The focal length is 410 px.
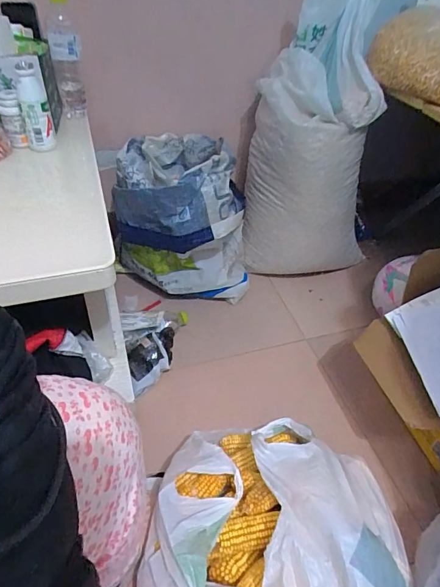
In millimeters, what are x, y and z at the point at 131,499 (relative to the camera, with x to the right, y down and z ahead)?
(-77, 180, 361)

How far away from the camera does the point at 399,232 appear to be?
4.243 ft

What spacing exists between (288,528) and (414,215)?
3.262ft

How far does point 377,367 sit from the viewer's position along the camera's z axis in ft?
2.536

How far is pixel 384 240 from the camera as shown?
1.340 meters

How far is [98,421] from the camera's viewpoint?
0.331 metres

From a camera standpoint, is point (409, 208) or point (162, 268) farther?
point (409, 208)

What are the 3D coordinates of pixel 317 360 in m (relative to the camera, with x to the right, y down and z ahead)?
(0.238, 0.164, 1.006)

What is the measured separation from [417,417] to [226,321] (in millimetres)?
534

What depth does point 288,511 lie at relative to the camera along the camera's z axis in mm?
589

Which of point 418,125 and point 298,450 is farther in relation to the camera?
point 418,125

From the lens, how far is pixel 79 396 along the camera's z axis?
1.112ft

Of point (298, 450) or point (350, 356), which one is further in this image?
point (350, 356)

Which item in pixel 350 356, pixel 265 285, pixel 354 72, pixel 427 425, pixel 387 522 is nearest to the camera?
pixel 387 522

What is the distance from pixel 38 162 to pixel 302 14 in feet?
2.083

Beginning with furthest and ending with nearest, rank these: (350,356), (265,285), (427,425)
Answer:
1. (265,285)
2. (350,356)
3. (427,425)

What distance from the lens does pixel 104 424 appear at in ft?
1.094

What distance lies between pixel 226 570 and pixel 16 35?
1.126m

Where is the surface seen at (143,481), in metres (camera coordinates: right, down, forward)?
(-0.073, 0.178, 0.391)

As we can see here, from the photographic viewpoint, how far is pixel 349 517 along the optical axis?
57.2 cm

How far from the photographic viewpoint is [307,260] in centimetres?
113.5

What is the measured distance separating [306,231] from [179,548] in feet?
2.526

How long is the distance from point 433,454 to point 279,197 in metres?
0.661
